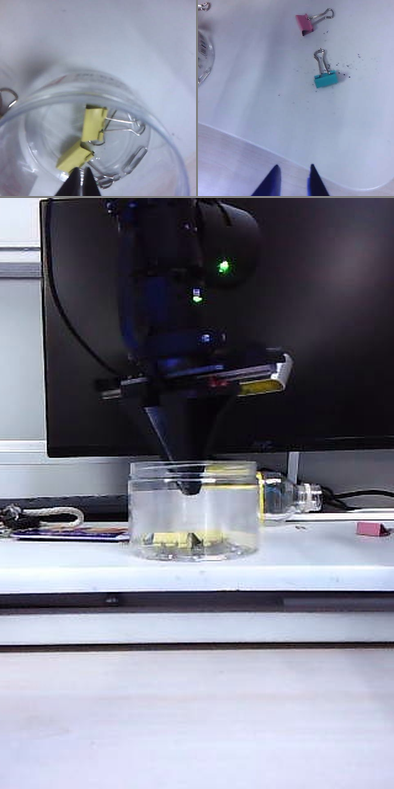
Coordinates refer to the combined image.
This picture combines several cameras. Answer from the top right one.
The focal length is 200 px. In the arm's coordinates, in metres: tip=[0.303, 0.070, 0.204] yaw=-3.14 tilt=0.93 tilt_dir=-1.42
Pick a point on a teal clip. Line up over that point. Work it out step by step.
Teal clip: at (325, 78)
Where the gripper would land: (330, 167)
Gap right in the picture ≈ -0.002 m
Gap up in the picture ≈ 0.092 m
Picture right, in the arm's axes = (cos(yaw), sin(yaw)) = (cos(-3.14), sin(-3.14)) = (-1.000, -0.002)
Picture up, in the arm's axes = (-sin(yaw), cos(yaw)) = (0.002, -1.000)
Move = gap right · picture right + gap up · picture up = -0.002 · (-1.000, -0.002) + 0.092 · (0.002, -1.000) = (0.002, -0.092) m
New position = tip + move = (0.303, 0.070) + (0.002, -0.092) = (0.305, -0.022) m
Distance to move = √(0.002² + (-0.092)²) = 0.092 m
Lined up to begin with (within 0.02 m)? 0.092 ≥ 0.02, so no
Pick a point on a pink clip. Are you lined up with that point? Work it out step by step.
Pink clip: at (304, 23)
Where the gripper would land: (330, 167)
Gap right in the picture ≈ -0.030 m
Gap up in the picture ≈ 0.170 m
Picture right, in the arm's axes = (cos(yaw), sin(yaw)) = (cos(-3.14), sin(-3.14)) = (-1.000, -0.002)
Picture up, in the arm's axes = (-sin(yaw), cos(yaw)) = (0.002, -1.000)
Move = gap right · picture right + gap up · picture up = -0.030 · (-1.000, -0.002) + 0.170 · (0.002, -1.000) = (0.030, -0.170) m
New position = tip + move = (0.303, 0.070) + (0.030, -0.170) = (0.333, -0.100) m
Distance to move = √(0.030² + (-0.170)²) = 0.173 m
Lined up (within 0.02 m)? 0.173 ≥ 0.02, so no
